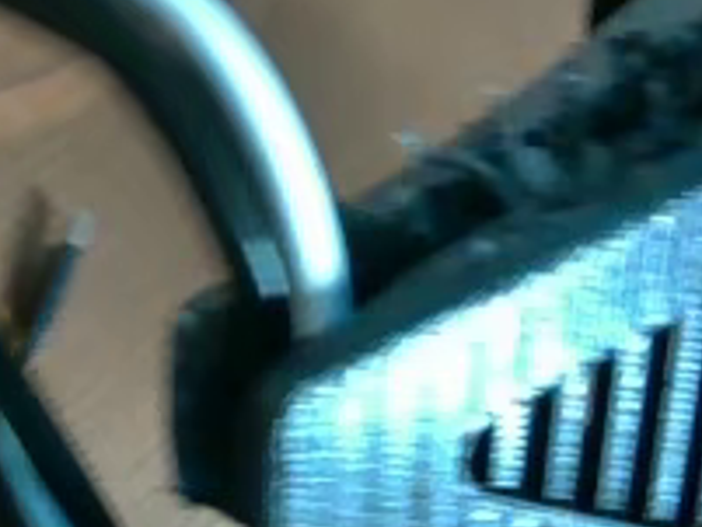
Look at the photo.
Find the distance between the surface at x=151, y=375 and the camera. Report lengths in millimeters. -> 388 mm
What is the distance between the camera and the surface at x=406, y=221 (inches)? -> 3.3 in
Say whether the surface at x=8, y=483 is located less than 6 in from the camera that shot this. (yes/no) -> yes
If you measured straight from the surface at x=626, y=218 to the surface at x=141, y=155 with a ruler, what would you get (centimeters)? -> 34.0 cm
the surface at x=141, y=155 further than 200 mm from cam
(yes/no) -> yes
